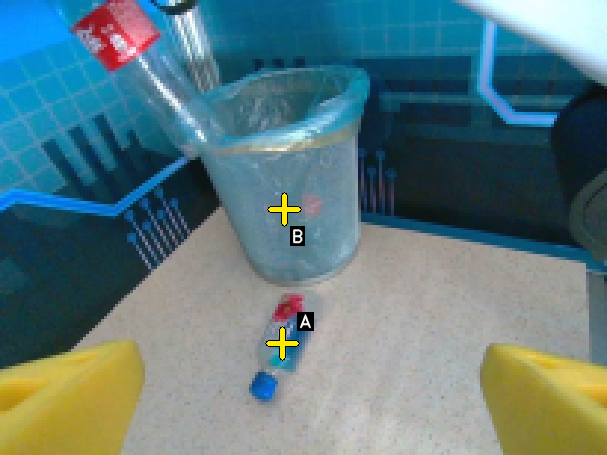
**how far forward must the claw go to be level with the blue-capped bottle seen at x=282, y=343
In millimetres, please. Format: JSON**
{"value_mm": 292}

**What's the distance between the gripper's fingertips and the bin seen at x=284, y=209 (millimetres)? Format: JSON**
{"value_mm": 432}

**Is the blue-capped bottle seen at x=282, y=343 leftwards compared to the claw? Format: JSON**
{"value": true}

